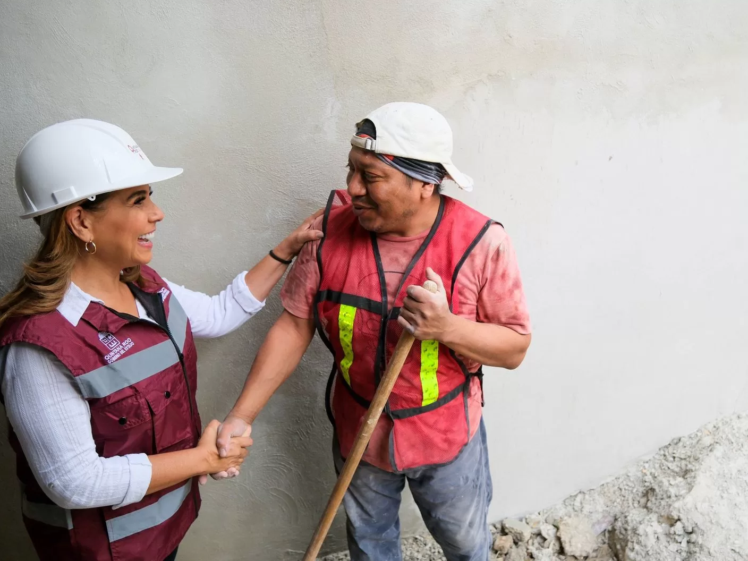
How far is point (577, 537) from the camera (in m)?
3.043
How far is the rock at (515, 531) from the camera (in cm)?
311.1
